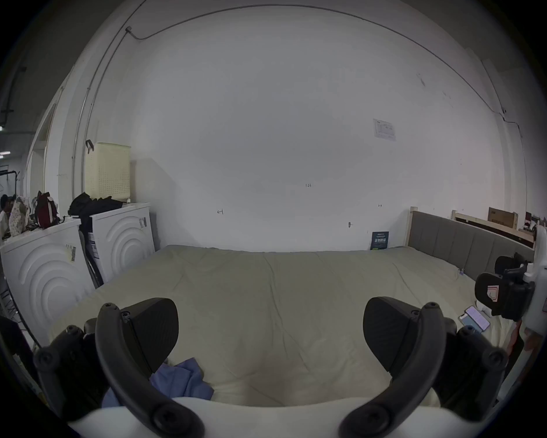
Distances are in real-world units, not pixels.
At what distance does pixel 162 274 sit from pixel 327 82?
1.736 meters

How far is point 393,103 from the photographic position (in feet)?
3.212

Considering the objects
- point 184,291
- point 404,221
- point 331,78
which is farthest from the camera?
point 404,221

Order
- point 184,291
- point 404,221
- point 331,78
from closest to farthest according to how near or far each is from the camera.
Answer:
point 184,291
point 331,78
point 404,221

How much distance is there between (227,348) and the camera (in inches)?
14.44

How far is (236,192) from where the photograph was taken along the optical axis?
3.824 ft

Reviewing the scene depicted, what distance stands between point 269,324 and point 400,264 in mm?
876

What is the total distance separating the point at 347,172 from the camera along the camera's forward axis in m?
1.119

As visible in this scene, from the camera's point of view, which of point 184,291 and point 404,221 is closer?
point 184,291

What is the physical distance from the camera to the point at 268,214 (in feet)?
3.885

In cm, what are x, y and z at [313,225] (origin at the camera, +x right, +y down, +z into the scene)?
(29.6, 5.0, 119.0)

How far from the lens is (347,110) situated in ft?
3.378

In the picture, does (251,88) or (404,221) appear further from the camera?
(404,221)

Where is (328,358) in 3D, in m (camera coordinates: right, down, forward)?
(0.150, 0.381, 0.331)

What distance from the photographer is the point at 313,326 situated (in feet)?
1.523

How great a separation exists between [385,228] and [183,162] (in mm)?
1727

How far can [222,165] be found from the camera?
1136 mm

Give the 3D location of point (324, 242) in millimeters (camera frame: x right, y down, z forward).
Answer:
(387, 180, 1208)

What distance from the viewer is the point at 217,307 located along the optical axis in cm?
53.8

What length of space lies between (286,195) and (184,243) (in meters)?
0.917

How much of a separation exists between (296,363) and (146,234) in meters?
1.288

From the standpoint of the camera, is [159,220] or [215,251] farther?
[159,220]

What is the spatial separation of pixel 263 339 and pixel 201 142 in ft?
4.214
